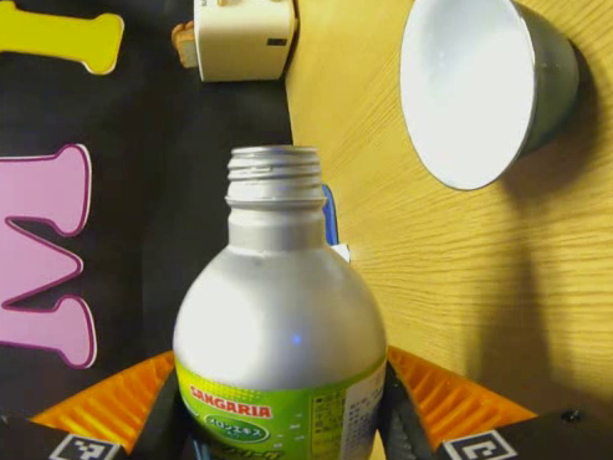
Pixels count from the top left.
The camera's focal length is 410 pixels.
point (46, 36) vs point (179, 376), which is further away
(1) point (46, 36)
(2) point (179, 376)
(1) point (46, 36)
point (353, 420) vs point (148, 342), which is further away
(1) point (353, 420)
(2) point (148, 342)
(2) point (148, 342)
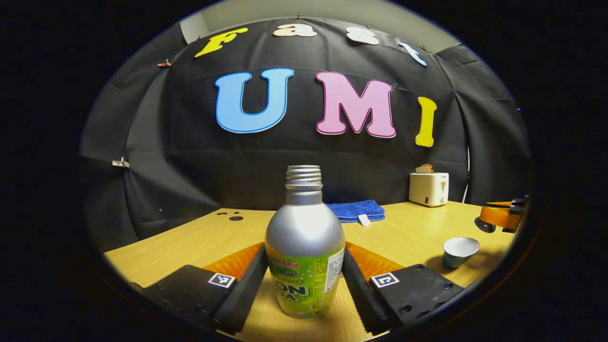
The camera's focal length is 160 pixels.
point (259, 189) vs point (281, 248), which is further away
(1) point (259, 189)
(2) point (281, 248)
(1) point (259, 189)
